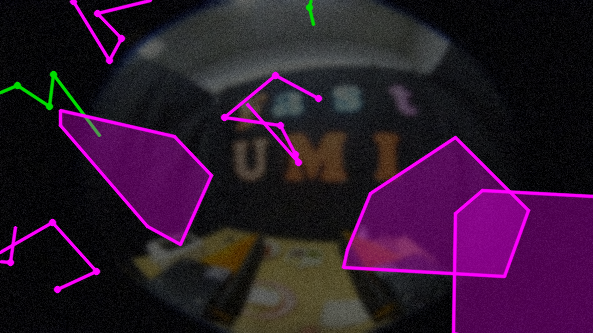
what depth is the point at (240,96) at Approx. 45.2 in.
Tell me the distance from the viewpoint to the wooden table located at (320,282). Approx. 15.2 in.
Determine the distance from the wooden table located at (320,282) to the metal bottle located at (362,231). Approx. 10.7 in.
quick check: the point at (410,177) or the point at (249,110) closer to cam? The point at (410,177).
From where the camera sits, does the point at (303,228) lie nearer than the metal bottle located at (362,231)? No.
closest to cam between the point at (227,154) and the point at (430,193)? The point at (430,193).
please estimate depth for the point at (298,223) Approx. 35.0 in.
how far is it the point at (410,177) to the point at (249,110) Approx. 50.2 in.
